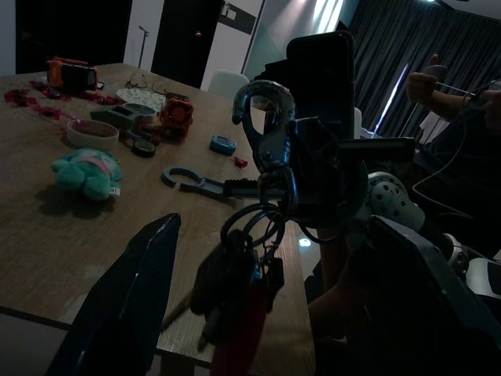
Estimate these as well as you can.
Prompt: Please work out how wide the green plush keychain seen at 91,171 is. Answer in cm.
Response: 8.0 centimetres

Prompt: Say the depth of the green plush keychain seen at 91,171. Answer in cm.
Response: 37.1 centimetres

